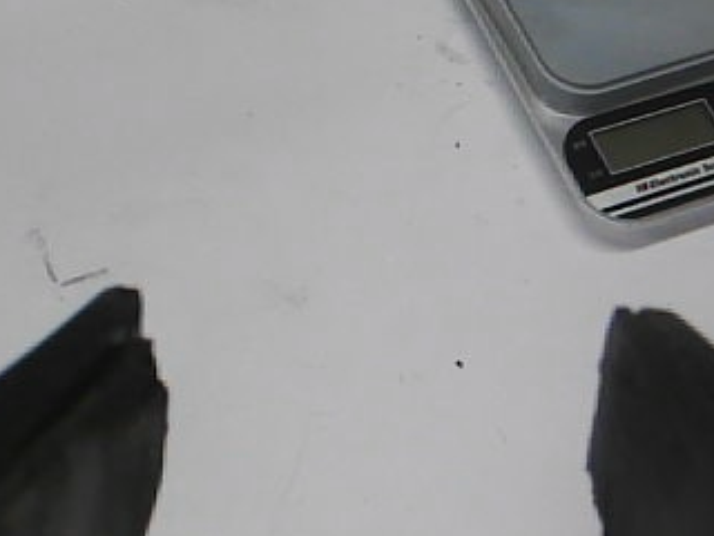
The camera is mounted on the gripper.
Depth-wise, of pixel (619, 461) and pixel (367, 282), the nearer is pixel (619, 461).
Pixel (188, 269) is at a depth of 17 in.
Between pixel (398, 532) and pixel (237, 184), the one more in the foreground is pixel (398, 532).
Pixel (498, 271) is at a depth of 17 in.
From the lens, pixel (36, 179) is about 17 in away.
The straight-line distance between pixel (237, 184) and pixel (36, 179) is 3 in.
